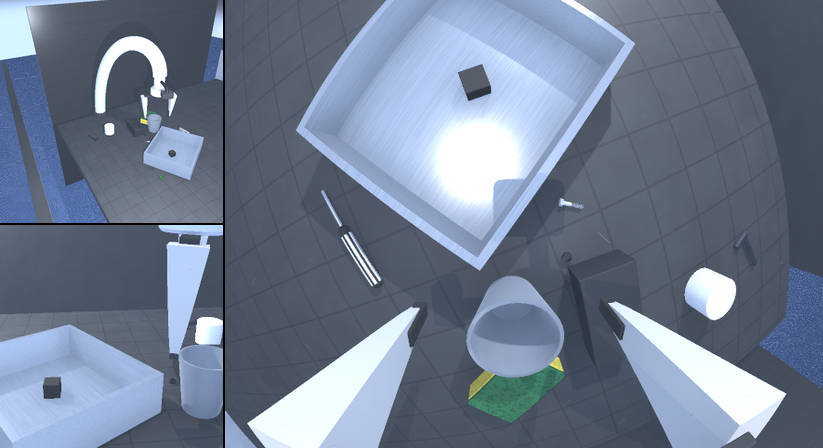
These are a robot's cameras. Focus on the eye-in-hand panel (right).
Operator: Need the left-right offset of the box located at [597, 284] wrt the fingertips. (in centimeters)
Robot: Right 7 cm.
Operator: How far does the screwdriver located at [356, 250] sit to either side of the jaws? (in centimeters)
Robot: Left 15 cm.
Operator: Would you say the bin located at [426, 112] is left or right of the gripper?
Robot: Left.
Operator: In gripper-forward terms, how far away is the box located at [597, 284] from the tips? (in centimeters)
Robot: ~6 cm.
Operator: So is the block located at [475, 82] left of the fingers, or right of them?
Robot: Left.
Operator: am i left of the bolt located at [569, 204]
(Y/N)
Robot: Y.
